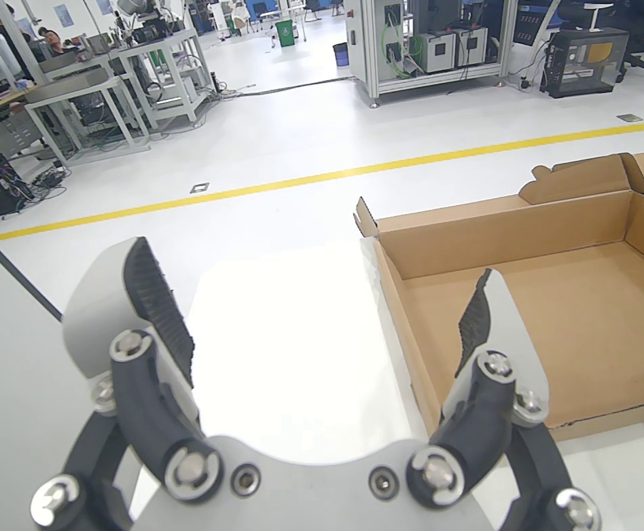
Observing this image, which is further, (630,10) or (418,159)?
(630,10)

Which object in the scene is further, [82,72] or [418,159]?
[82,72]

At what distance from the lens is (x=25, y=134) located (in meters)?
3.195

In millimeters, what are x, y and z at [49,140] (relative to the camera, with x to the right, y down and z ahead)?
(-2753, -1254, 3045)

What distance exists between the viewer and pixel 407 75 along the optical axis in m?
2.849

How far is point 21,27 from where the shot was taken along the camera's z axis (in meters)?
2.929

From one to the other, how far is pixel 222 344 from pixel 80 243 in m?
2.175

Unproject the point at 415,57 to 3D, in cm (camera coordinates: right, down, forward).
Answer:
(83.9, -186.4, 281.8)

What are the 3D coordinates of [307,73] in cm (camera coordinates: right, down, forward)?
(-18.5, -245.6, 403.5)

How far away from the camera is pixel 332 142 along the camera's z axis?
2.468 meters

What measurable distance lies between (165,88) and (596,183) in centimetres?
413.6

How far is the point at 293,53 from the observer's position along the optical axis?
192.84 inches

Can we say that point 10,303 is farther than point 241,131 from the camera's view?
No

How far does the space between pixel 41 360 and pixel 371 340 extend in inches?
20.35

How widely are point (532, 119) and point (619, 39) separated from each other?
104.0 cm

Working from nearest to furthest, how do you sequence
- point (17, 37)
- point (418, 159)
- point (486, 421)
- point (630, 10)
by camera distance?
point (486, 421) < point (418, 159) < point (630, 10) < point (17, 37)

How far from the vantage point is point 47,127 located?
310.3cm

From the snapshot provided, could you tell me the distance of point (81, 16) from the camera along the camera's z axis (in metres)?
3.872

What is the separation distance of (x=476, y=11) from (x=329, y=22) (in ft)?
12.202

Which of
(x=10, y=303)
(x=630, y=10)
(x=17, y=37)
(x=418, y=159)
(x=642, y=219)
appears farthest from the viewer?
(x=17, y=37)

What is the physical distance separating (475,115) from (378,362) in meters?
2.677

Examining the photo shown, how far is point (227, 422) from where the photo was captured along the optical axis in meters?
0.308

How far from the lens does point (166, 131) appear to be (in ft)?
11.153
